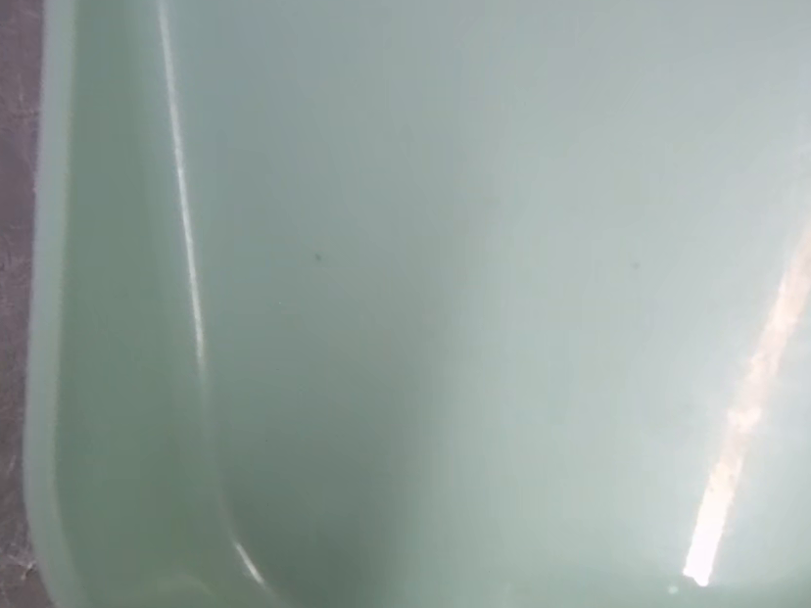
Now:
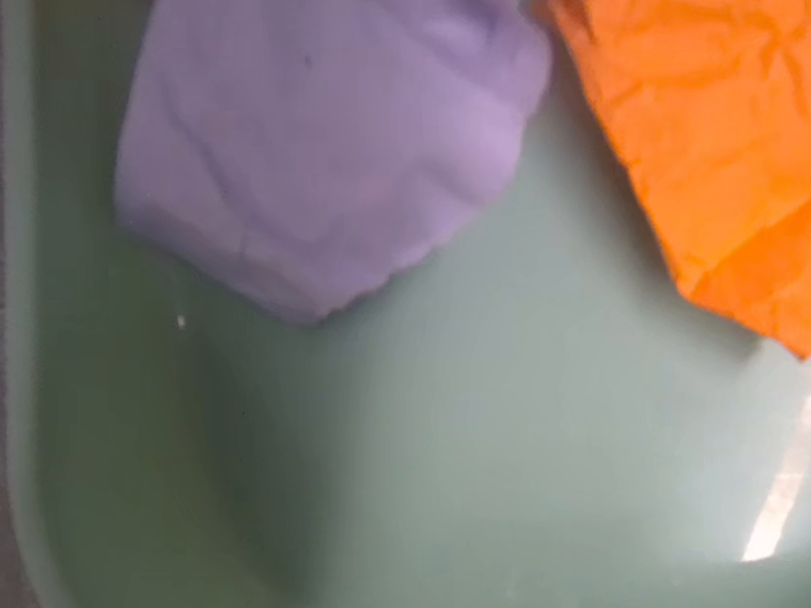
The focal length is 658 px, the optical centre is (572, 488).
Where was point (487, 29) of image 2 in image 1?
out of view
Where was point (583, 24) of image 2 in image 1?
out of view
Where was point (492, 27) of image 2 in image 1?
out of view
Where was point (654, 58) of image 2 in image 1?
out of view
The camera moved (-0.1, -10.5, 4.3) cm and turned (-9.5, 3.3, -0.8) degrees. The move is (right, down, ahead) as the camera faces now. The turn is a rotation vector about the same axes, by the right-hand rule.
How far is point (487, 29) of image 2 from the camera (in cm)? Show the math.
In image 1: out of view, so can't triangulate
Estimated depth ≈ 8.4 cm
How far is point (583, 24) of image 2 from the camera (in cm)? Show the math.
In image 1: out of view, so can't triangulate
Estimated depth ≈ 8.3 cm
